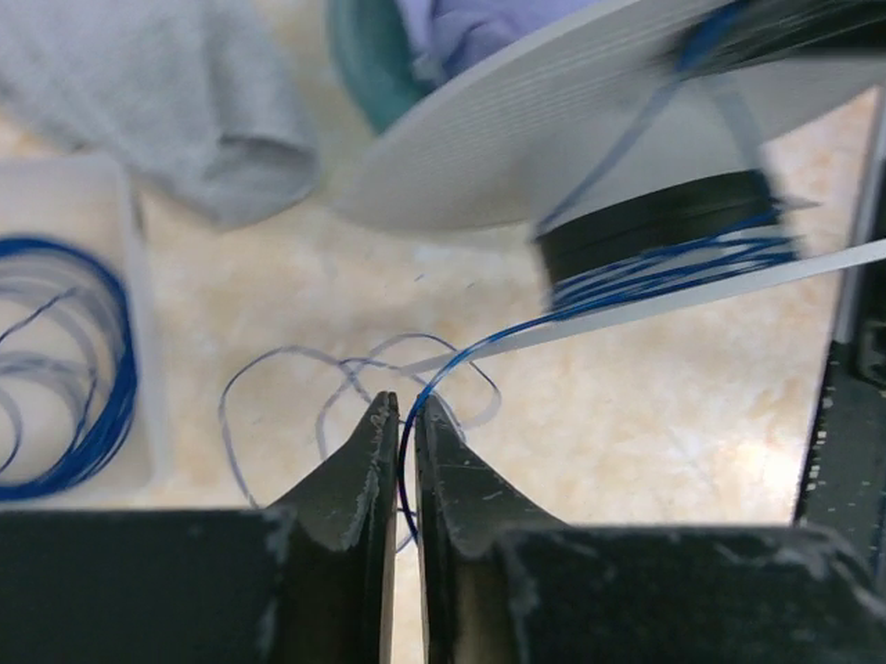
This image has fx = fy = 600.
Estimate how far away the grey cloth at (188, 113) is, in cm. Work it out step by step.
Real span ≈ 16.7 cm
Edge pixels: (11, 113), (306, 113)
Apparent span = 306 - 11 = 295 px
Depth = focal length * real span / apparent span = 600 * 16.7 / 295 = 34.0 cm
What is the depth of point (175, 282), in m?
0.354
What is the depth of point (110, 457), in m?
0.322
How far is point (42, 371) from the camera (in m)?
0.324
